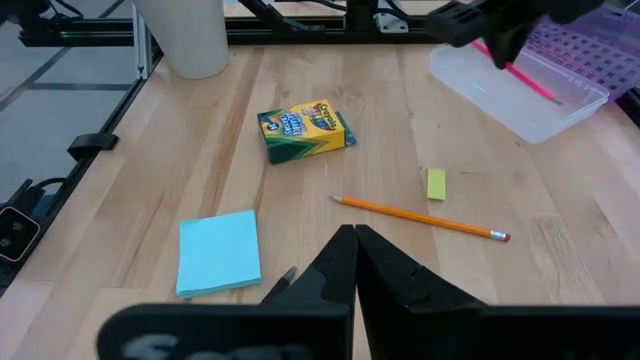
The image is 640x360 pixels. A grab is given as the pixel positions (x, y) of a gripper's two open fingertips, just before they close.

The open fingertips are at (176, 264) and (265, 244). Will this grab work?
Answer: Yes

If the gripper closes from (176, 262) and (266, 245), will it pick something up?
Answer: Yes

